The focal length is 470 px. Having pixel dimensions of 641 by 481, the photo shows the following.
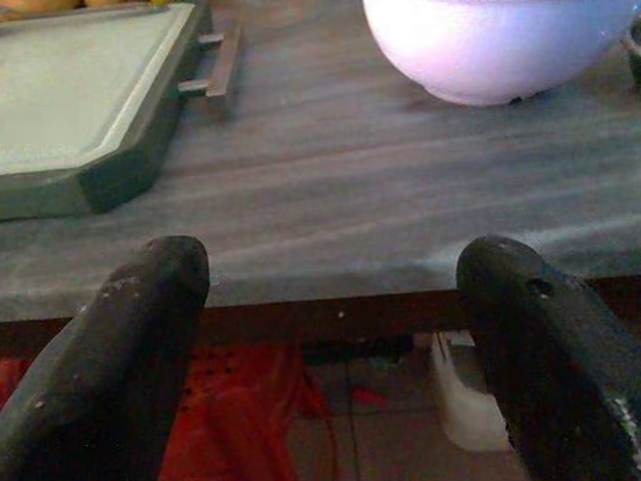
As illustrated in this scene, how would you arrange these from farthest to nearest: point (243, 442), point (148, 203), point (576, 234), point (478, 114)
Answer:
point (243, 442) > point (478, 114) > point (148, 203) > point (576, 234)

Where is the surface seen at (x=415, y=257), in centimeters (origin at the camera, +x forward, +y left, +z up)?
(18.8, -3.7, -0.7)

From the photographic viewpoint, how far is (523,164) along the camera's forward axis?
227 mm

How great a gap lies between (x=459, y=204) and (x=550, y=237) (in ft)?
0.12

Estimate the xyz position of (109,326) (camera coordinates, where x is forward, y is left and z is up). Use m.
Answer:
(0.064, 0.029, -0.012)

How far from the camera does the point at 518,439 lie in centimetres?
7.9

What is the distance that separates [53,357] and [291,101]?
0.836 feet

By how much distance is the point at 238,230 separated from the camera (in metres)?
0.21

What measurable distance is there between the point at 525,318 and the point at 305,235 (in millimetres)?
132

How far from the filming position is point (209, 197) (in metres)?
0.23

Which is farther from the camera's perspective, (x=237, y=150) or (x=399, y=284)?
(x=237, y=150)

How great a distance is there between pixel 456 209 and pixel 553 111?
0.334ft

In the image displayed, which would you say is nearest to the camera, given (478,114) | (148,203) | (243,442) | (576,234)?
(576,234)

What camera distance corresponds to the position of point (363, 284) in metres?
0.19

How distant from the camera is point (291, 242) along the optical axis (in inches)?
7.81

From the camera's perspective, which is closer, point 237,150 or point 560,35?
point 560,35

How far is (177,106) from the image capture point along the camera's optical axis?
285 mm

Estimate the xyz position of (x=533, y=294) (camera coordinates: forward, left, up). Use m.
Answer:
(0.076, -0.034, -0.009)

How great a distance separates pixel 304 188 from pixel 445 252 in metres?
0.07

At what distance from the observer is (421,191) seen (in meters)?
0.22

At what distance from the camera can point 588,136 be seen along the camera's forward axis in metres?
0.24

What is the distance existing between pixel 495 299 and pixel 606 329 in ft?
0.07

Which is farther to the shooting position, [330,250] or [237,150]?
[237,150]
